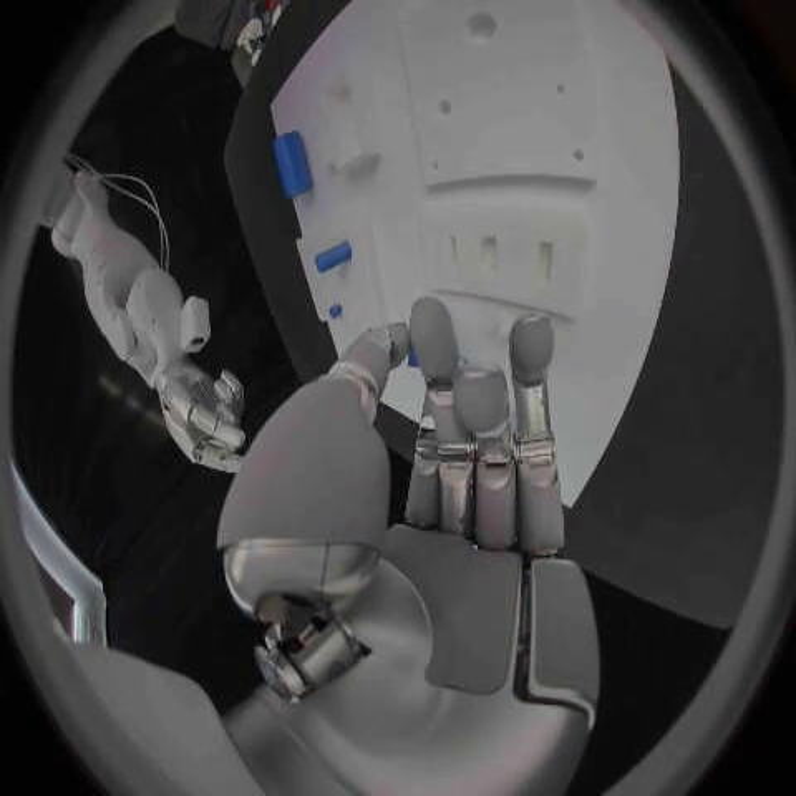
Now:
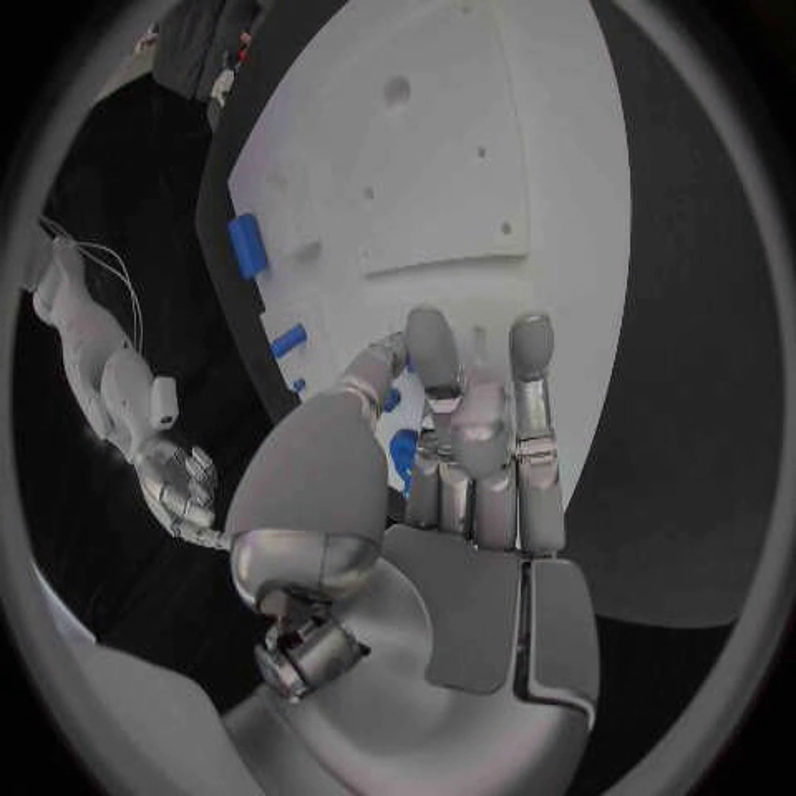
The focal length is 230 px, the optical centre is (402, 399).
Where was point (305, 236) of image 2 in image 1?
[366, 146]
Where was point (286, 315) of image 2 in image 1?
[329, 233]
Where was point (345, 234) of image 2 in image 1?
[411, 146]
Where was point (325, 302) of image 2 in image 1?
[378, 217]
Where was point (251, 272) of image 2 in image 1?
[292, 191]
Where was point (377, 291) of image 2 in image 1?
[440, 203]
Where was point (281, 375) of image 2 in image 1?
[312, 303]
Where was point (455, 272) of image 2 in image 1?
[525, 191]
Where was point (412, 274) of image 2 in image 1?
[480, 188]
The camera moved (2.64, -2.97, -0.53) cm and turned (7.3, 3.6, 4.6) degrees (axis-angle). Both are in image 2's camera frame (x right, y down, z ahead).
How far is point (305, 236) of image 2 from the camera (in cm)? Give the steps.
Same point in image 1: (366, 146)
Lens distortion: too large to triangulate
Depth ≈ 14.8 cm
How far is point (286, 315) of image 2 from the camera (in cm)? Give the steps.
Same point in image 1: (329, 233)
Lens distortion: too large to triangulate
Depth ≈ 22.9 cm
